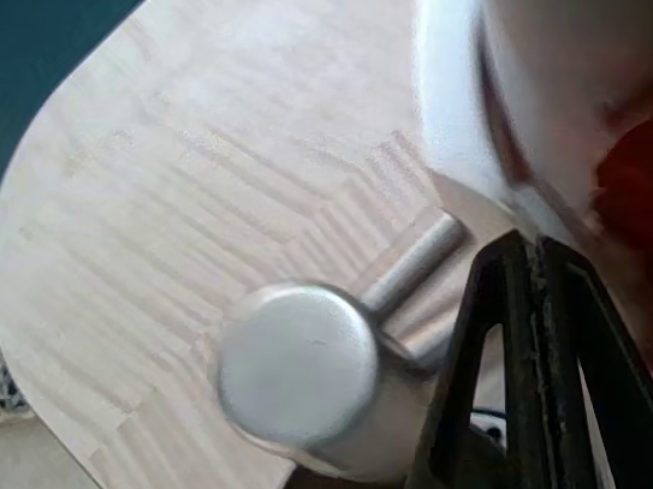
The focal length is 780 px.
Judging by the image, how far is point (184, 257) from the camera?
43.7 centimetres

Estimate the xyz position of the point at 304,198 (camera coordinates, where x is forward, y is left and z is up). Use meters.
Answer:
(0.428, 0.010, 0.024)

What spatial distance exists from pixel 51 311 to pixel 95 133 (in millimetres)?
109

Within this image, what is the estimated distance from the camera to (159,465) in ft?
1.298

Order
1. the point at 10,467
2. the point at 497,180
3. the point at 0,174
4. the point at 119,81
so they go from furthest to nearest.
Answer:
the point at 10,467 > the point at 0,174 > the point at 119,81 > the point at 497,180

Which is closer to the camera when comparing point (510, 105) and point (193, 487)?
point (510, 105)

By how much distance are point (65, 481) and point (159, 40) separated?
36.26 inches

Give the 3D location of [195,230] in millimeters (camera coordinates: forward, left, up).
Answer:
(441, 70, 7)

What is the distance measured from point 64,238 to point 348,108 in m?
0.176

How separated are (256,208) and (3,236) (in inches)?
6.03

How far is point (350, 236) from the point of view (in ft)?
1.345

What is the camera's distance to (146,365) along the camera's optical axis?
0.419 m

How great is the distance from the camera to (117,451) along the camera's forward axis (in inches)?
15.97

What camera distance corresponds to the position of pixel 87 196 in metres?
0.472

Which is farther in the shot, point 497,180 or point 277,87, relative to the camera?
point 277,87

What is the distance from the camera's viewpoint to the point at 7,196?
489 mm

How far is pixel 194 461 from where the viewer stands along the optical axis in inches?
15.36

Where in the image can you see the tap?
[309, 379]
